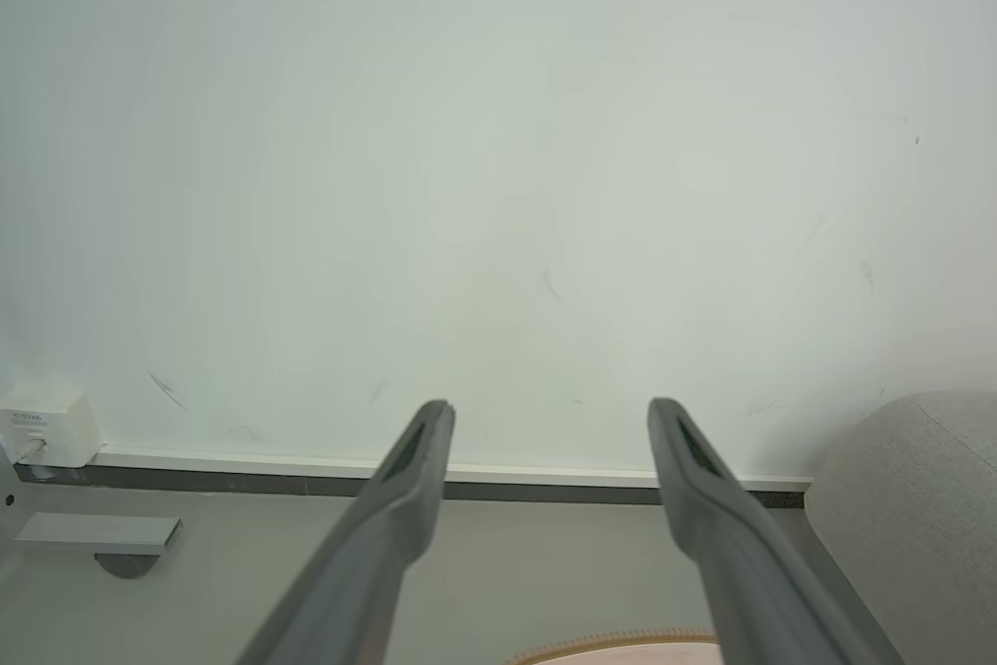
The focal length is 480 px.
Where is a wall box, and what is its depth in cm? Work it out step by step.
Location: (44, 426)
Edges: (29, 383), (72, 467)
Size in the image = √((72 - 29)² + (467 - 383)²) = 94 px
True size ≈ 11.9 cm
Depth = focal length × true size / size in the image = 480 × 11.9 / 94 = 60.8 cm
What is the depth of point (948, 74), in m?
0.52
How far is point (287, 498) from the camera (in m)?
0.71
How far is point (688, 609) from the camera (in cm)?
66.5
